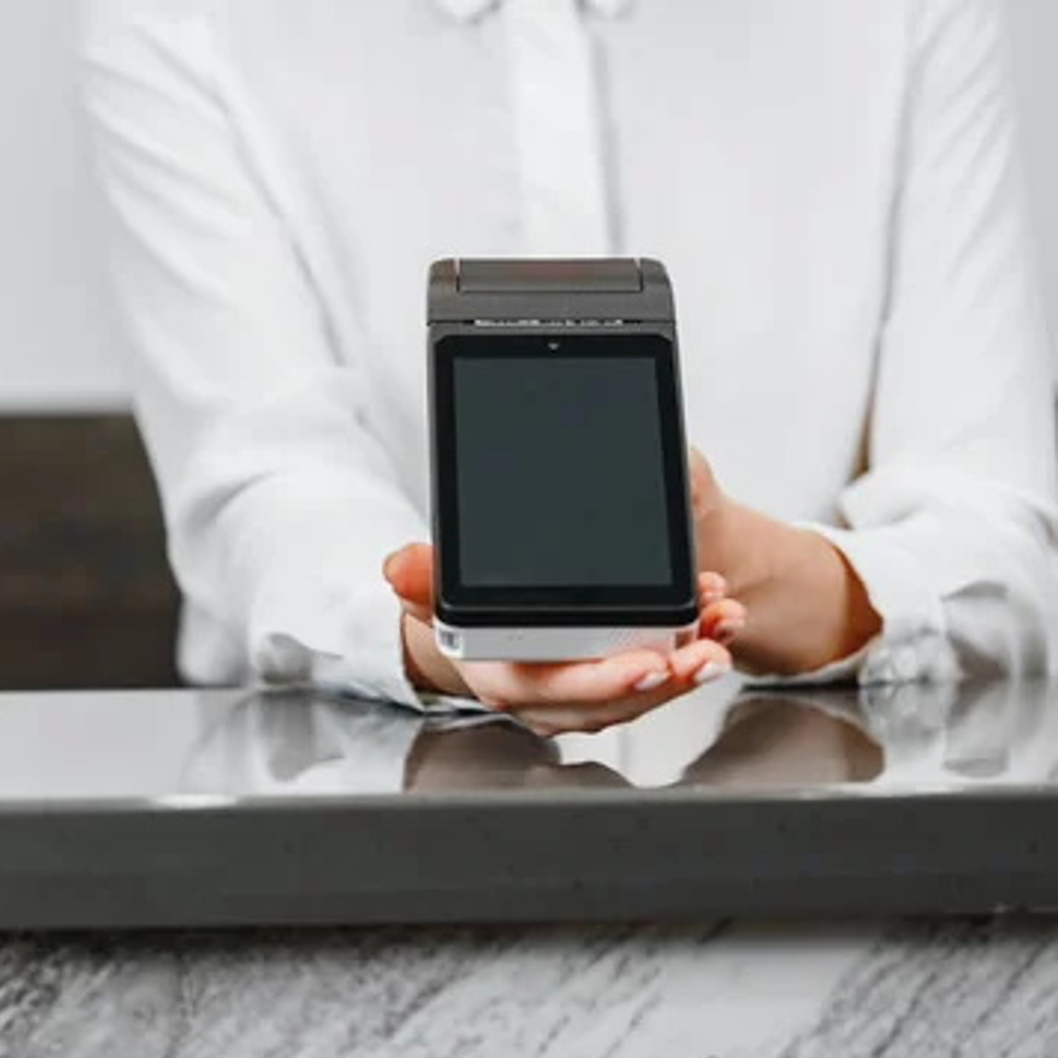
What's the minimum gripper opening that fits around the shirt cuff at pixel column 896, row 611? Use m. In reality, the shirt cuff at pixel column 896, row 611 is 0.05m wide.
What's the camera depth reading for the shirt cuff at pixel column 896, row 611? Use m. The shirt cuff at pixel column 896, row 611 has a depth from the camera of 1.29m.
